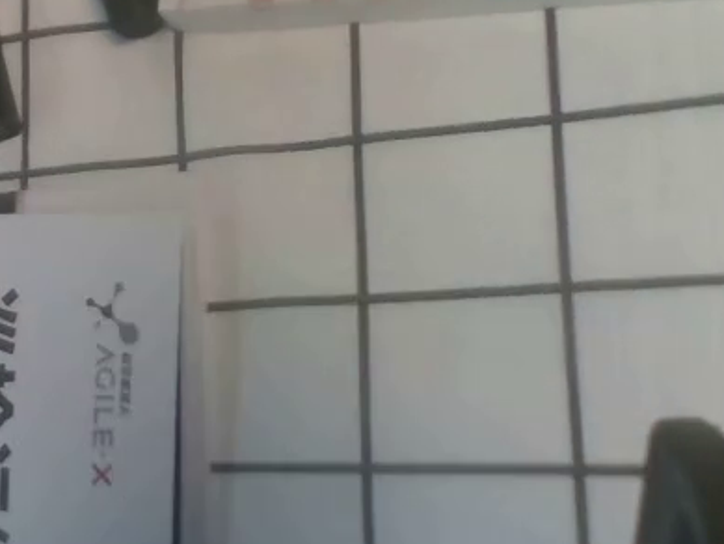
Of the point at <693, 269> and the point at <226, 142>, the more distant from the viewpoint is the point at <226, 142>.
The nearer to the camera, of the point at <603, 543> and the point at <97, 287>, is the point at <603, 543>.
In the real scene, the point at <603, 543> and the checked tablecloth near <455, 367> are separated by 51 mm, point to point.
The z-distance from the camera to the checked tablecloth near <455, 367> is 268 mm.
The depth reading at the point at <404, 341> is 272 mm.
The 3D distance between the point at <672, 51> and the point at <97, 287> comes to 153 mm.
